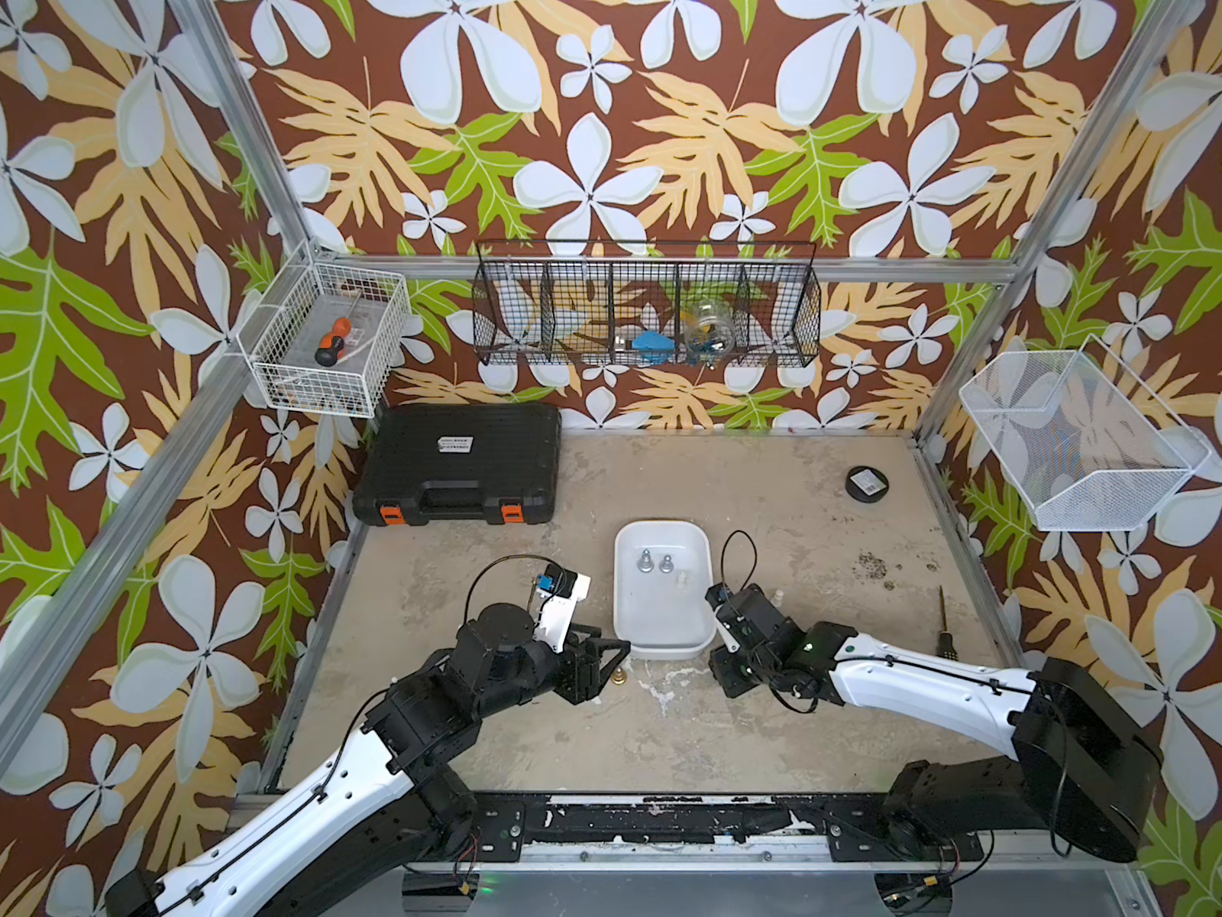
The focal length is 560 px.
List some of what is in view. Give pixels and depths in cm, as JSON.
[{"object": "blue object in basket", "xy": [653, 345], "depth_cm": 97.8}, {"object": "clear plastic container", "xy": [709, 330], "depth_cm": 100.2}, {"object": "red black screwdriver", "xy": [331, 345], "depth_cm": 81.0}, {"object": "black wire basket", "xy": [580, 301], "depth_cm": 97.9}, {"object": "black tool case", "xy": [418, 463], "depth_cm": 110.7}, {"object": "black round tape disc", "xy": [865, 483], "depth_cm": 112.5}]
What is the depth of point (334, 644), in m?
0.939
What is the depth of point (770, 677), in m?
0.698
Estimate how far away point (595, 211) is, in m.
0.891
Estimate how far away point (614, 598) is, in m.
0.908
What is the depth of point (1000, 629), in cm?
99.3
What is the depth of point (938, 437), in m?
1.239
